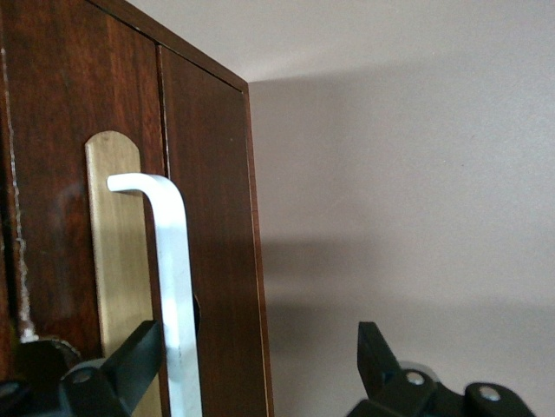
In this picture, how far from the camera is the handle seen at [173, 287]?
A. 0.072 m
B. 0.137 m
B
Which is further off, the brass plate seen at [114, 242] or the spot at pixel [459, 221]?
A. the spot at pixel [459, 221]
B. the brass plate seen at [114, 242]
A
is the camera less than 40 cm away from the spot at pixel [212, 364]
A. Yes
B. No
A
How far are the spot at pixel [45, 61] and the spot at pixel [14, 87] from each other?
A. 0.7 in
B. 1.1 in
A
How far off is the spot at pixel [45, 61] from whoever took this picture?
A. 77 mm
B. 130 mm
B
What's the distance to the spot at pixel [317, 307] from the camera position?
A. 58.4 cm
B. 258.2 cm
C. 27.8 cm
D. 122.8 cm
C
